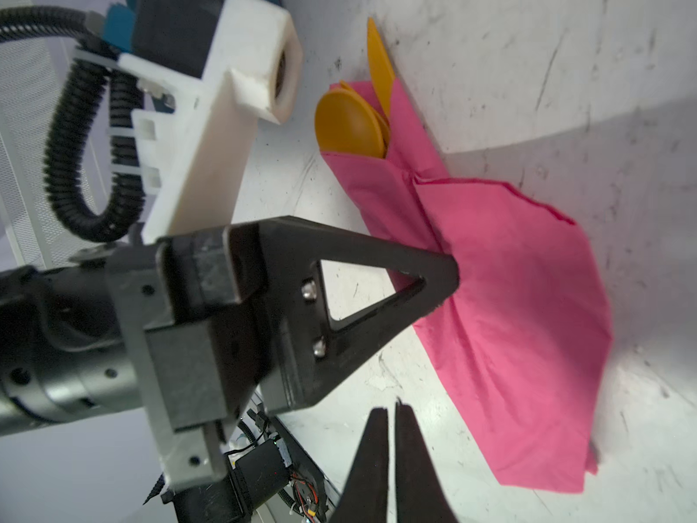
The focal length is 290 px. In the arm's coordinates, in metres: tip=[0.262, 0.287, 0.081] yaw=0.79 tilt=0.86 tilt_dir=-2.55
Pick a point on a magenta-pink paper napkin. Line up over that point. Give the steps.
Magenta-pink paper napkin: at (516, 340)
Going straight down, the gripper lands at: (480, 346)
Error right in the picture: about 0.014 m
Error up in the picture: about 0.008 m
Picture right, in the arm's axes = (cos(yaw), sin(yaw)) = (cos(0.79), sin(0.79)) = (0.704, 0.710)
Picture up, in the arm's axes = (-sin(yaw), cos(yaw)) = (-0.710, 0.704)
Move = error right * picture right + error up * picture up = 0.014 * (0.704, 0.710) + 0.008 * (-0.710, 0.704) = (0.004, 0.016) m
Target = tip + move = (0.262, 0.287) + (0.004, 0.016) = (0.266, 0.303) m
Length of the move = sqrt(0.004^2 + 0.016^2) = 0.016 m
Lined up before moving (within 0.02 m)? 0.016 < 0.02, so yes
